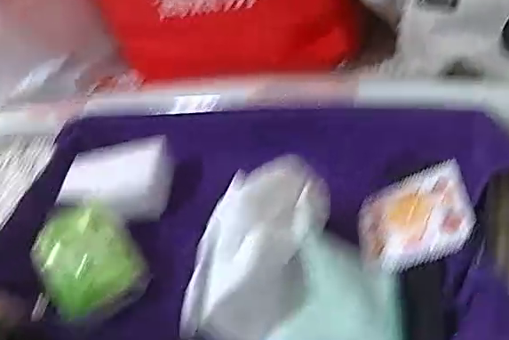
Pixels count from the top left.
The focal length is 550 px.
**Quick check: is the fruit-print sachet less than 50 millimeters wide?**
no

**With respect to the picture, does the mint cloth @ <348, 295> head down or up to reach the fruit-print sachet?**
up

